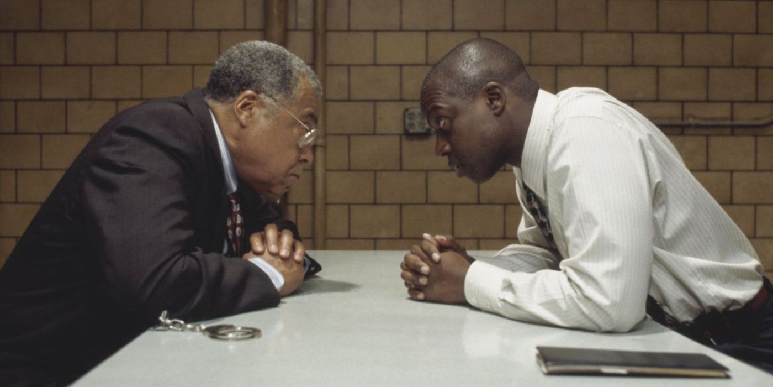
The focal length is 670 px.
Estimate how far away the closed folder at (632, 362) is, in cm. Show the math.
Endpoints: (536, 359), (722, 364)
Physical span ≈ 26.0 cm
Span in the image = √((722 − 536)² + (364 − 359)²) = 186 px
Depth = focal length × physical span / span in the image = 670 × 26.0 / 186 = 93.7 cm
